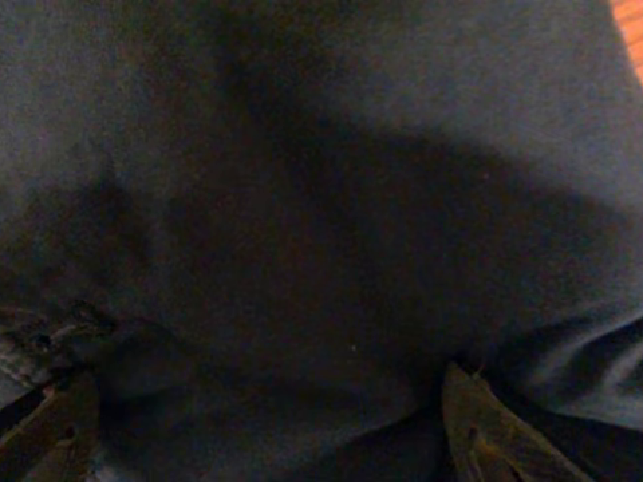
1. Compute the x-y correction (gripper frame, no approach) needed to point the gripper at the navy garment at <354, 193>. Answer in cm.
1.9 to the right, 4.1 up
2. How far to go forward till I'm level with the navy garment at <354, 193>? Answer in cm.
1.7
